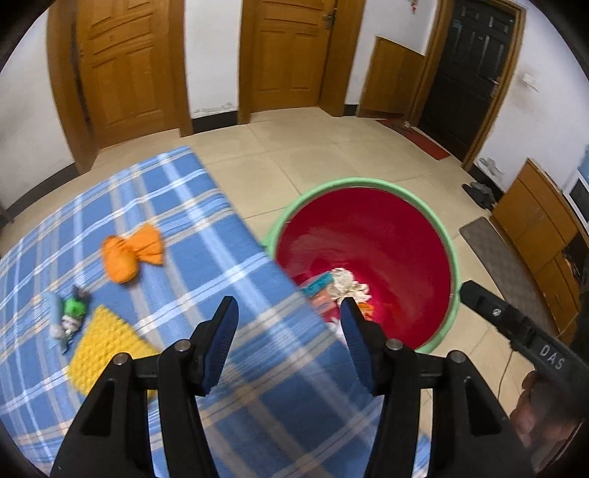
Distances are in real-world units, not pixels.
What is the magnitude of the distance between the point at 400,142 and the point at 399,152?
22.9 centimetres

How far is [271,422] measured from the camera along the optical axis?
11.5 cm

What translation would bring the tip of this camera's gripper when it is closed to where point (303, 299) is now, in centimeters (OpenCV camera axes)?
(0.9, 0.9, 4.4)

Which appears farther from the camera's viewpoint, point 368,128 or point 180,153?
point 368,128

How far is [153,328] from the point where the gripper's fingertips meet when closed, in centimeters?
11.3

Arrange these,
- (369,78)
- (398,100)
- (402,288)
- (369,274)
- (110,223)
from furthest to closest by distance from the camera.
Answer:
(398,100), (369,78), (369,274), (402,288), (110,223)

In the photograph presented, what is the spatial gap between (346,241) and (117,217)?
35.4cm

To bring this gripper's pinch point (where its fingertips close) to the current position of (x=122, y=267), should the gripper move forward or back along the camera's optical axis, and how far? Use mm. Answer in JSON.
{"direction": "forward", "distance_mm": 20}

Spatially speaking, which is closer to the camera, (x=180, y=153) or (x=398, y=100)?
(x=180, y=153)

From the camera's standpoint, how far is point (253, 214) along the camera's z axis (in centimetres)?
99.0

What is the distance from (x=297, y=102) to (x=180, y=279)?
7.046ft

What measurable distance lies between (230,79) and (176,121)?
1.835ft

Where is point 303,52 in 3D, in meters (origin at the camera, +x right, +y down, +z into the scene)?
(0.096, -1.642, 1.429)

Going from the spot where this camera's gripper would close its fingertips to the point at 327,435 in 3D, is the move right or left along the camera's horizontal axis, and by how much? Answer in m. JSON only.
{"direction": "right", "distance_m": 0.024}

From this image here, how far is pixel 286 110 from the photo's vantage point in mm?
1818

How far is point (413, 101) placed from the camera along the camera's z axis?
1882 mm

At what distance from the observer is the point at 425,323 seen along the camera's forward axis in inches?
9.80

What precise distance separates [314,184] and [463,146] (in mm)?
1873

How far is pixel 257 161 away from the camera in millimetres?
1254

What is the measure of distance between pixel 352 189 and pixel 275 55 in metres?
1.809

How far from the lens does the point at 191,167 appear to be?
268mm

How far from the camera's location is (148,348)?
123mm

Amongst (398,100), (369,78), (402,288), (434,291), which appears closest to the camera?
(434,291)

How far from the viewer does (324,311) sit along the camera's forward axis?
404 millimetres

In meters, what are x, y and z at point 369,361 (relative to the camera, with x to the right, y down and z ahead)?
(0.028, 0.042, 0.070)

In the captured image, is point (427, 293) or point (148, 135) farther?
point (148, 135)

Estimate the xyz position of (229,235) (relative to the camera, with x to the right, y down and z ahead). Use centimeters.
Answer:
(-5.9, -0.8, 20.6)
